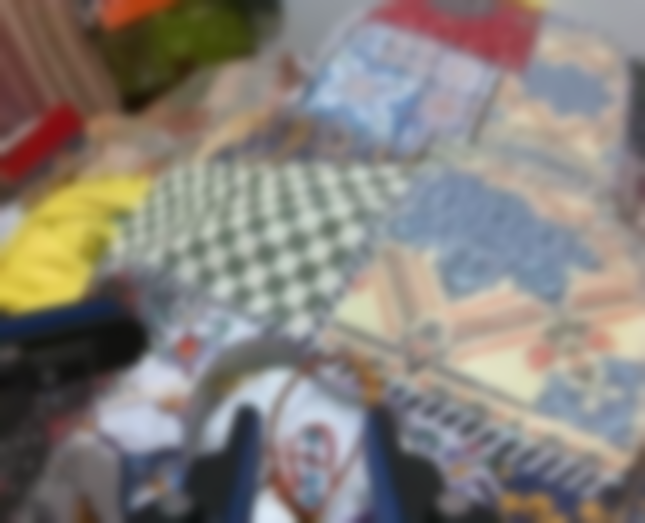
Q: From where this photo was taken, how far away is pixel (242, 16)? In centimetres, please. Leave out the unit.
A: 153.2
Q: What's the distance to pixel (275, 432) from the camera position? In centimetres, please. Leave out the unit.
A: 18.0
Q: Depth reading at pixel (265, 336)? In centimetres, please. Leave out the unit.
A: 20.3
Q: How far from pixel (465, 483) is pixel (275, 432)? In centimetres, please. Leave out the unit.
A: 8.8
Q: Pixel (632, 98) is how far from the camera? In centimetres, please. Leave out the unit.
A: 43.6
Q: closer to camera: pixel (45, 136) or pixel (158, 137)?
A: pixel (158, 137)
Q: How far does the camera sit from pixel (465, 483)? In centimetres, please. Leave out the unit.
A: 17.0
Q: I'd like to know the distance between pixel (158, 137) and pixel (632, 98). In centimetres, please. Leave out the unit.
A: 84.8
